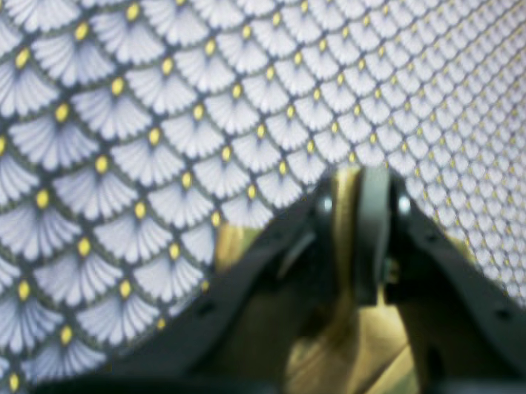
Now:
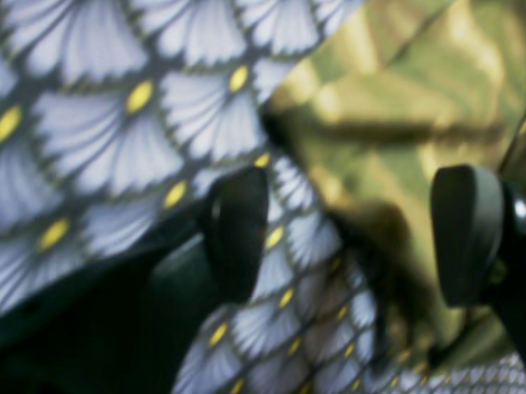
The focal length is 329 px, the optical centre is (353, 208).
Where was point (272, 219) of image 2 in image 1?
hidden
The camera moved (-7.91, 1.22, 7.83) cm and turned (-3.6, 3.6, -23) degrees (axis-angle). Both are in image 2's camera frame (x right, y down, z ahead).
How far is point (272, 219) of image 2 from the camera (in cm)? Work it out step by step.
In image 1: hidden, so can't triangulate
Estimated depth ≈ 11.3 cm
